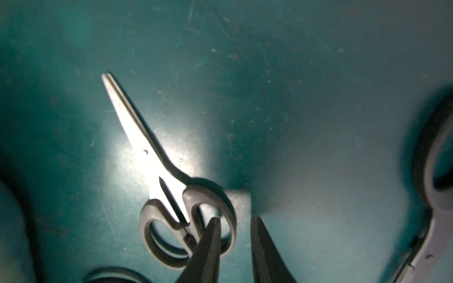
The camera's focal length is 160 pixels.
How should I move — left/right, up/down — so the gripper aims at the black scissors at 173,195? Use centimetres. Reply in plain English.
Aligning the claw with the black scissors at 173,195 in the end effector's frame takes 3.4cm to the left and 1.6cm up.
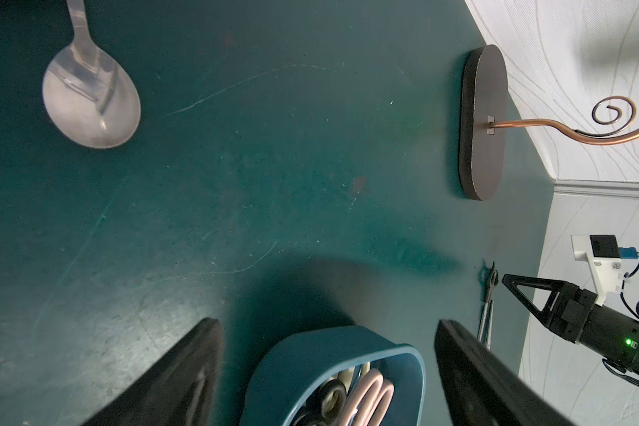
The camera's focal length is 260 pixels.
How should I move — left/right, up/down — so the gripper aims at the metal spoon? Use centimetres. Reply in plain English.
Aligning the claw with the metal spoon in the end effector's frame takes 11.3cm to the left and 7.4cm up.
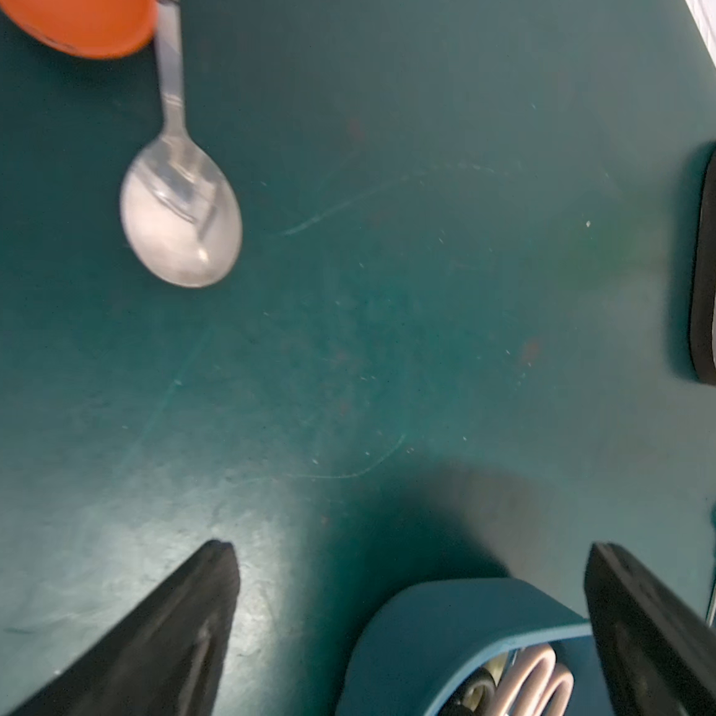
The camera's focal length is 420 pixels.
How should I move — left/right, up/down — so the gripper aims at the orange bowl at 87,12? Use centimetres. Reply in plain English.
Aligning the claw with the orange bowl in the end effector's frame takes 9.9cm to the left and 11.3cm up.
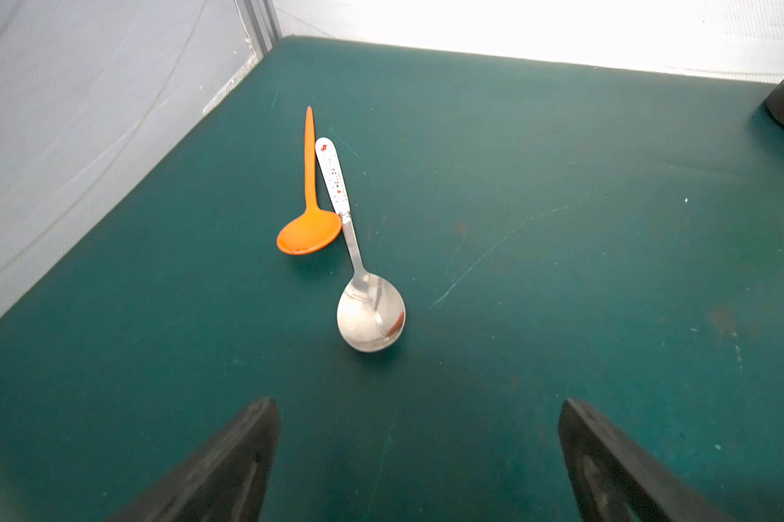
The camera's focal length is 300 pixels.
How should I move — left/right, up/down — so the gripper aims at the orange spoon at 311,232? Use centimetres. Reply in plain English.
Aligning the claw with the orange spoon at 311,232 in the end effector's frame takes 6.9cm to the left and 1.3cm up.
